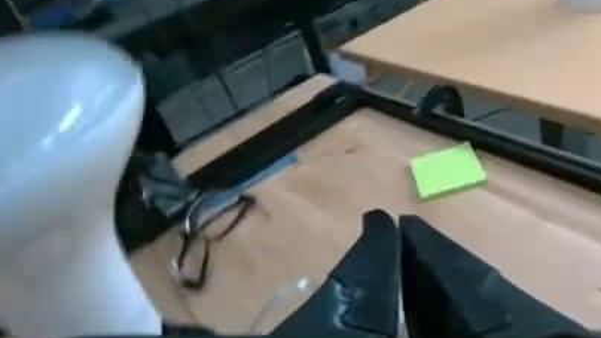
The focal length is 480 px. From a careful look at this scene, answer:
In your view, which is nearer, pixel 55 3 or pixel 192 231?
pixel 192 231

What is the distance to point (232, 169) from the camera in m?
0.70

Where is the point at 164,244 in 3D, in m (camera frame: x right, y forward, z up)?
(-0.168, 0.630, -0.095)

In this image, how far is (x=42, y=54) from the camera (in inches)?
4.86

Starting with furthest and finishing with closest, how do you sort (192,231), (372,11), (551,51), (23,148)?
(372,11), (551,51), (192,231), (23,148)

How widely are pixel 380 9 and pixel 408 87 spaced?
2860 millimetres

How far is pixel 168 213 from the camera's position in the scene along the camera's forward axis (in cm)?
64.8

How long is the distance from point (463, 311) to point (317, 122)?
67.4cm

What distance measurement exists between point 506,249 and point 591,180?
11.4 cm

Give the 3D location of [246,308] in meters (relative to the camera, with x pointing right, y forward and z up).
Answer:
(-0.052, 0.490, -0.138)

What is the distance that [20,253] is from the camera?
0.12m

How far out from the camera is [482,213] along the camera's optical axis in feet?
1.56

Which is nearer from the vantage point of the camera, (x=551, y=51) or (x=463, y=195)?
(x=463, y=195)

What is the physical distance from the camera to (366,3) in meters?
3.56

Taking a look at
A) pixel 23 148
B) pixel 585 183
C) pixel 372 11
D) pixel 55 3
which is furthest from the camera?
pixel 372 11

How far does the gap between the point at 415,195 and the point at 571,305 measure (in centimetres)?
20.8

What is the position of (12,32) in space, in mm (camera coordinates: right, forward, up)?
(-302, 538, 145)

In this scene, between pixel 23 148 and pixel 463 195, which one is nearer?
pixel 23 148

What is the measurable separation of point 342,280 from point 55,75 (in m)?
0.09

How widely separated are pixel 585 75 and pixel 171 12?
0.69 metres

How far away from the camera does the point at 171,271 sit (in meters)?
0.58

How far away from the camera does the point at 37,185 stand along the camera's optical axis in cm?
10.8

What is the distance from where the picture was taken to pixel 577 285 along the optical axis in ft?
1.22
